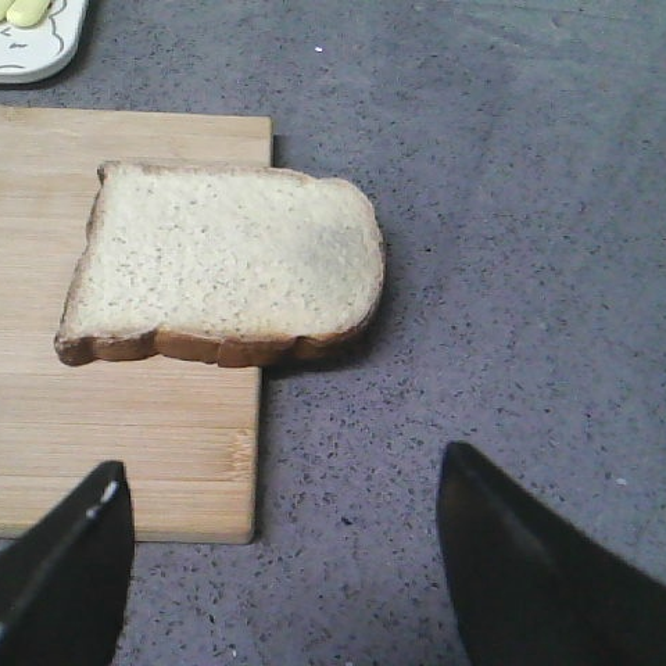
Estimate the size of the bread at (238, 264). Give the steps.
Physical span ≈ 13.8 cm
Edge pixels: (77, 263), (384, 266)
Span in the image = √((384 - 77)² + (266 - 263)²) = 307 px
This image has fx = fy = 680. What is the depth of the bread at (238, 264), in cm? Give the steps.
Depth = focal length · physical span / span in the image = 680 · 13.8 / 307 = 30.6 cm
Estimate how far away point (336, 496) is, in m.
0.28
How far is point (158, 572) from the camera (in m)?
0.26
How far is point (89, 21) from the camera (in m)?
0.47
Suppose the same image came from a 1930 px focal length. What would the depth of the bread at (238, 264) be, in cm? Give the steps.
Depth = focal length · physical span / span in the image = 1930 · 13.8 / 307 = 86.8 cm
